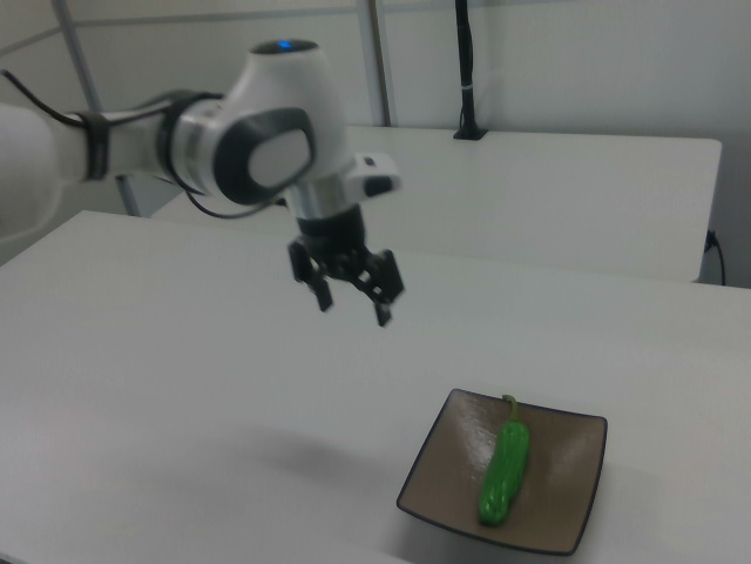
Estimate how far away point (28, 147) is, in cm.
51.3
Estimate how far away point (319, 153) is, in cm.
72.6
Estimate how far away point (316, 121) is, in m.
0.71
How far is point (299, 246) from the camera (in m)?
0.87
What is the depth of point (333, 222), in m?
0.78
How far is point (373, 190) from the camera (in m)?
0.77
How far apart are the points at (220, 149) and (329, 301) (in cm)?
32.0
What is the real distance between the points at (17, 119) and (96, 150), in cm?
14.5
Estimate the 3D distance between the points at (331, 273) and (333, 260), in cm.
2.3
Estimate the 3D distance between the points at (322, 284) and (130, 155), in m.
0.29
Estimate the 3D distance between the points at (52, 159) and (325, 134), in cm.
27.2
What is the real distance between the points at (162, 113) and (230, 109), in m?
0.09
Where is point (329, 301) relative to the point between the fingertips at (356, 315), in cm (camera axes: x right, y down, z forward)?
-3.5, -1.7, 2.0
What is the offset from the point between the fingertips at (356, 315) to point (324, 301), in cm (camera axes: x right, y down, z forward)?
-4.1, -1.7, 1.1
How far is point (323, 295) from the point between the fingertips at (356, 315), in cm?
4.9
